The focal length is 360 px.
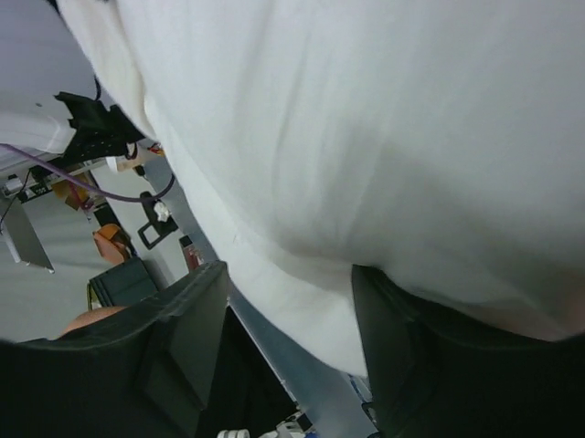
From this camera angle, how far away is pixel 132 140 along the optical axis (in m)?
0.553

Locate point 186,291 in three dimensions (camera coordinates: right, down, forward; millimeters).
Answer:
(-32, 21, 107)

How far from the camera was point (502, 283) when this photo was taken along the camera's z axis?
88mm

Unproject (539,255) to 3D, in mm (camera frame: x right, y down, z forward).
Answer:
(53, 7, 77)

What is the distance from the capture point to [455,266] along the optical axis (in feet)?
0.308

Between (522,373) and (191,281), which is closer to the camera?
(522,373)

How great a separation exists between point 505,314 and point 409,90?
0.201 feet

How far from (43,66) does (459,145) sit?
871mm

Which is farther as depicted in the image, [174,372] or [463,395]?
[174,372]

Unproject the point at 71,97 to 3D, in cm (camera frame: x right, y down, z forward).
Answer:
(-30.4, -17.0, 48.8)

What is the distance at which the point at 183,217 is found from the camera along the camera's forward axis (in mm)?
868

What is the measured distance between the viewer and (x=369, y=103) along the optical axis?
8.9cm

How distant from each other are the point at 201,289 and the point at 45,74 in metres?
0.832

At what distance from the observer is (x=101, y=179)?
2.292 metres

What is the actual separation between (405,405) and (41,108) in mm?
519

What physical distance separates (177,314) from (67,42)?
0.829 m

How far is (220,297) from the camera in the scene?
132 mm

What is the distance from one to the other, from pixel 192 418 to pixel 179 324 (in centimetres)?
3.6

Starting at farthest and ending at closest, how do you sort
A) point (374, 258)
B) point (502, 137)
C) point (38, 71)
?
point (38, 71) → point (374, 258) → point (502, 137)

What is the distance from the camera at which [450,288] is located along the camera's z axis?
100mm

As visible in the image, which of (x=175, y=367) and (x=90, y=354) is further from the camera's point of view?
(x=175, y=367)

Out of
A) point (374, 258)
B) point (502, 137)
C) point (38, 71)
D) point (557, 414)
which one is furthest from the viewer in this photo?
point (38, 71)

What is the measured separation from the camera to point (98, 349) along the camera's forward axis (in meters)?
0.058
